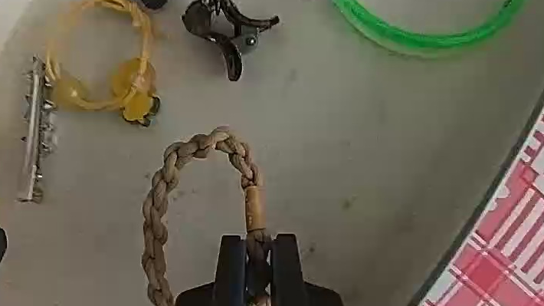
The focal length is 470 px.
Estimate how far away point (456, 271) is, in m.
0.144
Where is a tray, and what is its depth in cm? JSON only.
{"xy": [382, 153], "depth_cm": 15.0}
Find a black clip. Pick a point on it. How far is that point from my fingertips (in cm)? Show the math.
Where the fingertips would meet: at (257, 262), depth ≈ 12.9 cm
Black clip: at (199, 15), depth ≈ 16.2 cm
Forward = object depth - fingertip depth = 16.2 - 12.9 = 3.3 cm
Right of the fingertips ≈ -2.0 cm
Down from the fingertips ≈ -7.7 cm
Distance = √(forward² + right² + down²) = √(3.3² + (-2.0)² + (-7.7)²) = 8.6 cm
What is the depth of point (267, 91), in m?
0.163
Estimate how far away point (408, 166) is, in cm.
14.7
